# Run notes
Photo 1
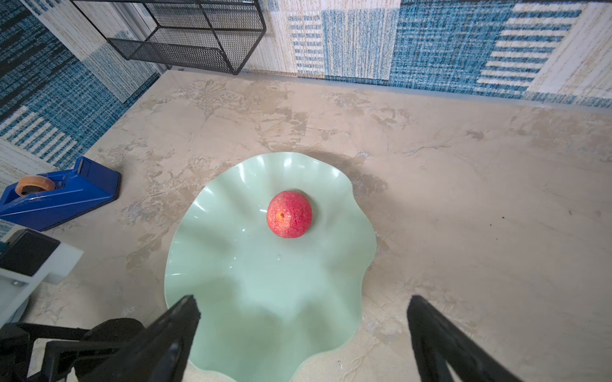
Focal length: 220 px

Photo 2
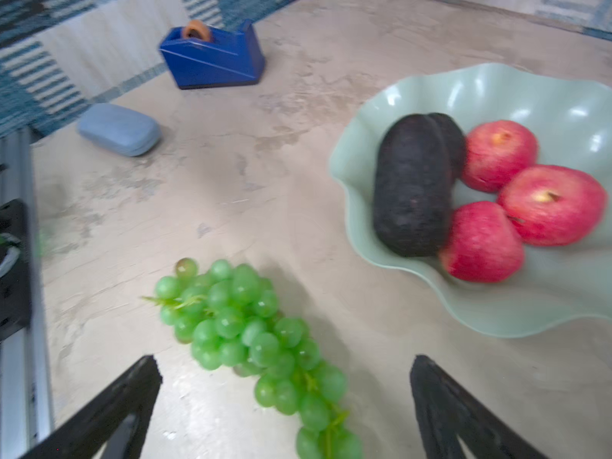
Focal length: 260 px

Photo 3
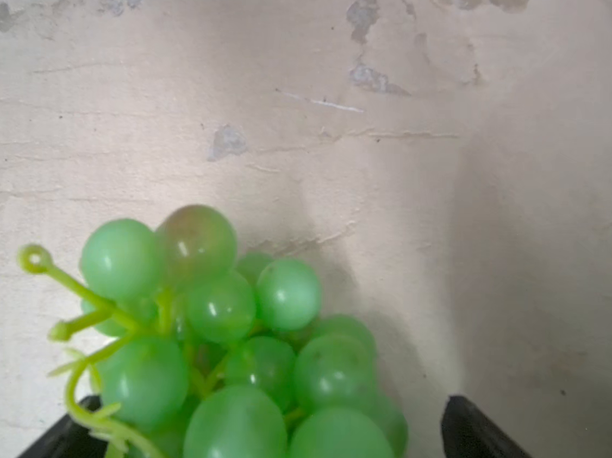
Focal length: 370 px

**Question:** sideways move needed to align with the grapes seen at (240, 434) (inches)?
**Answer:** 0.2 in left

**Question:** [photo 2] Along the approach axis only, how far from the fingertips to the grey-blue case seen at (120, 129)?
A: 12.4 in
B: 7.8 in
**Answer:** A

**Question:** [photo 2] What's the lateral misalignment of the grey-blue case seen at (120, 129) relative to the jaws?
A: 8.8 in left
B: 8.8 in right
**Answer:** A

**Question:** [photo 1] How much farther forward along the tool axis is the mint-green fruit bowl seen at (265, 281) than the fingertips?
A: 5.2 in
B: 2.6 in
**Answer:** A

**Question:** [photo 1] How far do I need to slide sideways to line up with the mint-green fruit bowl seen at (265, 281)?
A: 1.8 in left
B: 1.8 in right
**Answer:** A

